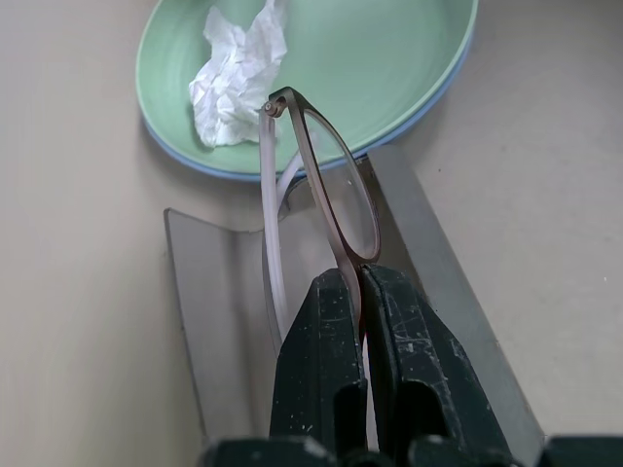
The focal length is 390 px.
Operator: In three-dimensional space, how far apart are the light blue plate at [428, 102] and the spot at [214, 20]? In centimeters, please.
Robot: Approx. 15.7 cm
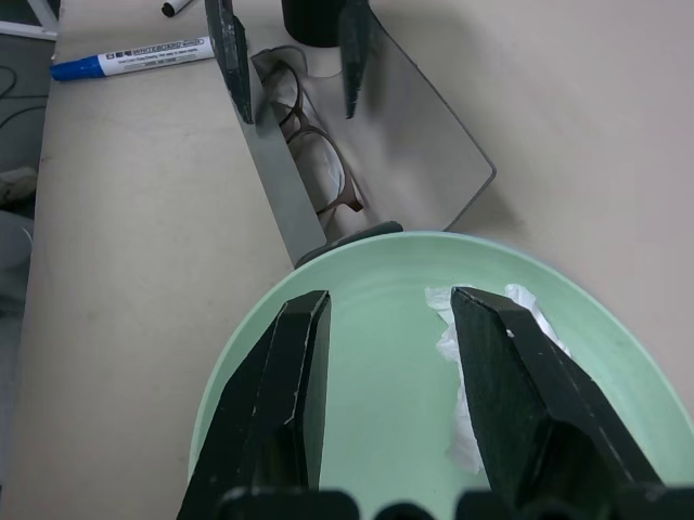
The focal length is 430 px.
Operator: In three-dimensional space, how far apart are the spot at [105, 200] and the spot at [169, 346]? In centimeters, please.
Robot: Approx. 8.9 cm
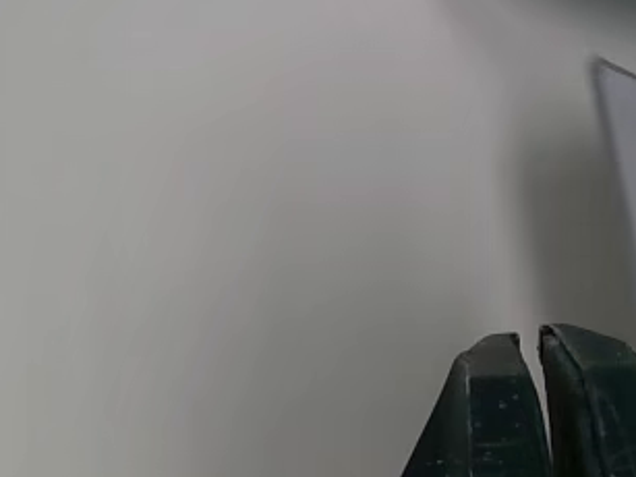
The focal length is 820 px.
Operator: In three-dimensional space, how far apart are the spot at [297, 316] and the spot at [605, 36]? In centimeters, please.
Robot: Approx. 9.0 cm
